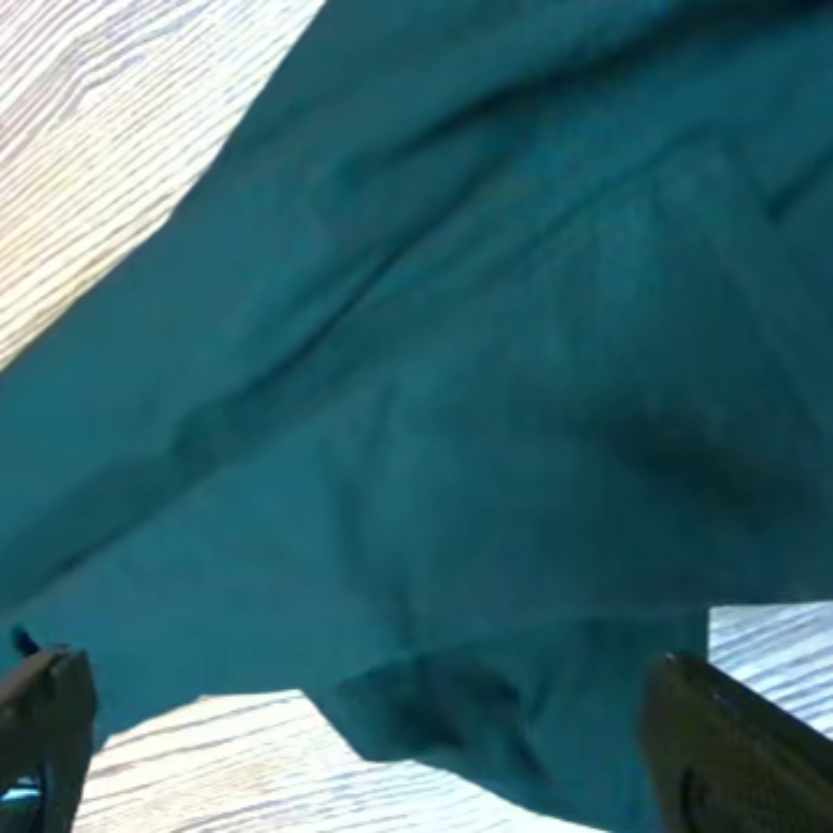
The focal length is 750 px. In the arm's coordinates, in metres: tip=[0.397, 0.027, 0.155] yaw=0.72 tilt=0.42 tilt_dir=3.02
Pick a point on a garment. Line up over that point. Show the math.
Garment: at (542, 371)
Spot straight below the gripper: (505, 466)
Error right in the picture ≈ 0.010 m
Error up in the picture ≈ 0.031 m
Picture right, in the arm's axes = (cos(yaw), sin(yaw)) = (cos(0.72), sin(0.72)) = (0.752, 0.659)
Picture up, in the arm's axes = (-sin(yaw), cos(yaw)) = (-0.659, 0.752)
Move = error right × picture right + error up × picture up = 0.010 × (0.752, 0.659) + 0.031 × (-0.659, 0.752) = (-0.013, 0.030) m
Goal = tip + move = (0.397, 0.027) + (-0.013, 0.030) = (0.384, 0.057) m
Length of the move = √((-0.013)² + 0.030²) = 0.033 m
Lined up already (within 0.02 m)? 0.033 ≥ 0.02, so no
